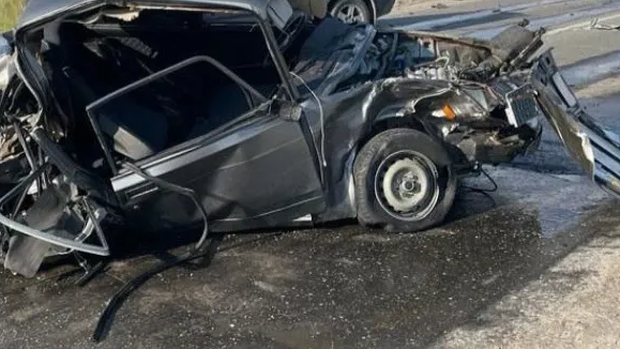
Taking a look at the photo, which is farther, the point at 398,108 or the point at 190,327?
the point at 398,108

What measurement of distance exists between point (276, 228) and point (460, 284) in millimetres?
1302

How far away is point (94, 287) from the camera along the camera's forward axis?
15.9 ft

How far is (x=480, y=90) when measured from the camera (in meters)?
5.36

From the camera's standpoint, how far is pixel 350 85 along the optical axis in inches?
213

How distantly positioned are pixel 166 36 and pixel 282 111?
5.70ft

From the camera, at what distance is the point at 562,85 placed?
6090 millimetres

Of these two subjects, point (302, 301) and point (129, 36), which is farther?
point (129, 36)

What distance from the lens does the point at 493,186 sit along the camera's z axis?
6400mm

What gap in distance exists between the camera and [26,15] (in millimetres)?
4889

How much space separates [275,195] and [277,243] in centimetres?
41

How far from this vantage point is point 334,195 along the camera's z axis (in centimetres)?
531

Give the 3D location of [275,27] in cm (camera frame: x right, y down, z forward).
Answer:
(-19, -81, 505)

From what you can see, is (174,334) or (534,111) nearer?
(174,334)

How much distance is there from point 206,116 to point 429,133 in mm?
1370

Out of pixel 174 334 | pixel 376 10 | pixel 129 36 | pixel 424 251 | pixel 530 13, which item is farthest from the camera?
pixel 530 13

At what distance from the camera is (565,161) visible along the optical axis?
709 cm

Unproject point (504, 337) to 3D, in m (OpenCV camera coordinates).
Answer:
(0.87, 0.73, 4.19)

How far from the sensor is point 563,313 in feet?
14.5

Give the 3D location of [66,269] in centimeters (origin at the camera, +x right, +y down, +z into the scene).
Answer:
(-134, 52, 509)

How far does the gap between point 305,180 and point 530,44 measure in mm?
1749

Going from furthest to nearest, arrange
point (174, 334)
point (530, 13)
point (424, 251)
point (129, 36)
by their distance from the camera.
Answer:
point (530, 13) → point (129, 36) → point (424, 251) → point (174, 334)

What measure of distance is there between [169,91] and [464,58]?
202cm
